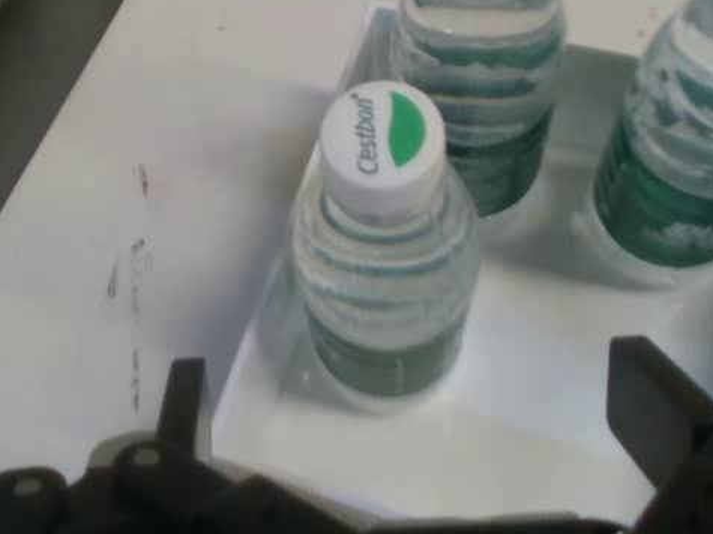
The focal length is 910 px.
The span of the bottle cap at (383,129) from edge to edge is 3.1 cm.
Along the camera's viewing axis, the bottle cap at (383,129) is 22.8 cm out.
